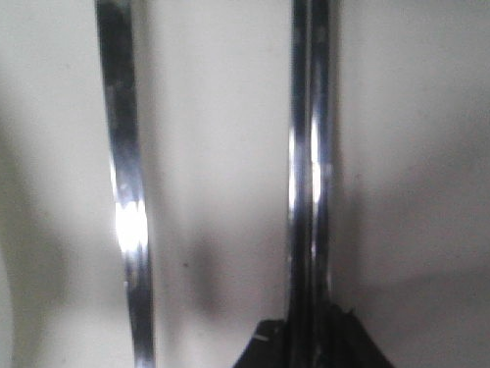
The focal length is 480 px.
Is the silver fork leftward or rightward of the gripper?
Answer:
To grasp the silver fork, the jaws have to slide left.
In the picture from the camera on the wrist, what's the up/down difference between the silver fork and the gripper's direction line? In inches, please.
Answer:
According to the wrist camera, the silver fork sits relative to the claw's center line at 2.0 inches up.
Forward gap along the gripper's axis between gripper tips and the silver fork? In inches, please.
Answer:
Projected onto the approach axis, the distance from the fingertips to the silver fork comes to 0.5 inches.
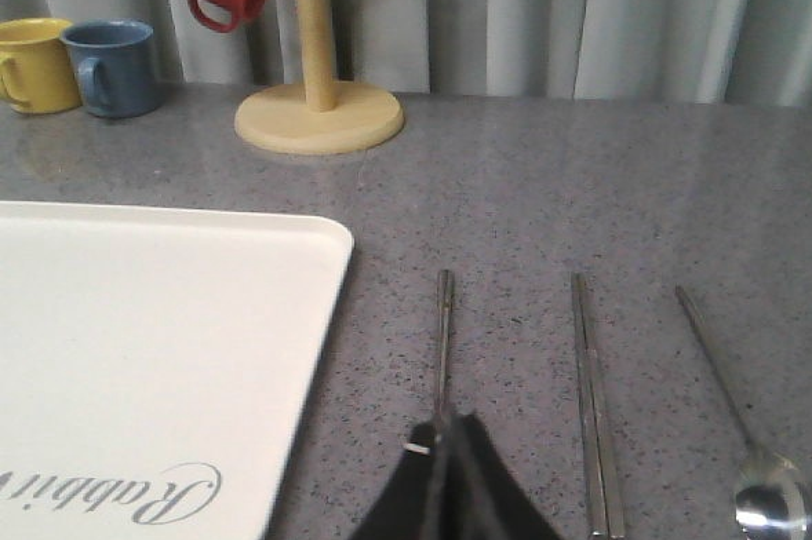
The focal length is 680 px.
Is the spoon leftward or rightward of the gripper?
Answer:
To grasp the spoon, the jaws have to slide right.
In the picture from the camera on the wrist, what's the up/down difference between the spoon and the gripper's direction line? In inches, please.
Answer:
According to the wrist camera, the spoon sits relative to the claw's center line at 4.7 inches down.
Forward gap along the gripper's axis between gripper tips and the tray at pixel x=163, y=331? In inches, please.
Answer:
Projected onto the approach axis, the distance from the fingertips to the tray comes to 9.6 inches.
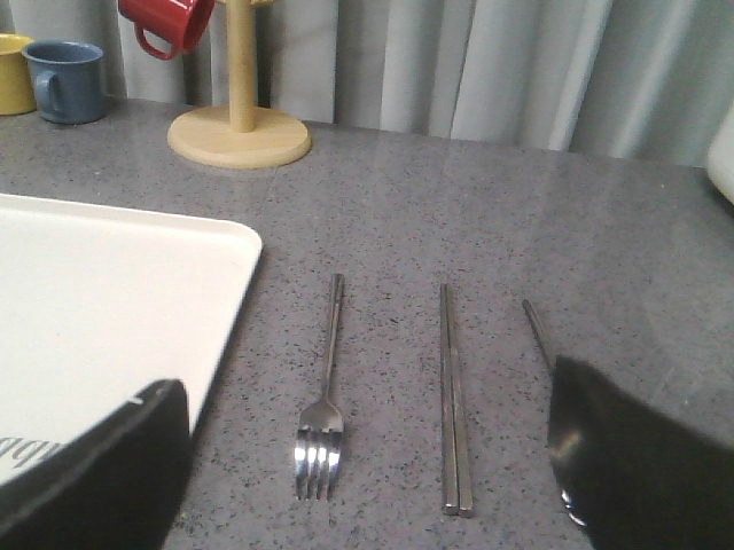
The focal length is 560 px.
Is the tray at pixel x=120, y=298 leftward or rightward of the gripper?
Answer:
To grasp the tray, the jaws have to slide left.
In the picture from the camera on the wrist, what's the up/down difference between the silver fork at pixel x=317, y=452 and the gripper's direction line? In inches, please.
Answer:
According to the wrist camera, the silver fork sits relative to the claw's center line at 5.0 inches down.
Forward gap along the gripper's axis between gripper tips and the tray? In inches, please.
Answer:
Projected onto the approach axis, the distance from the fingertips to the tray comes to 9.8 inches.
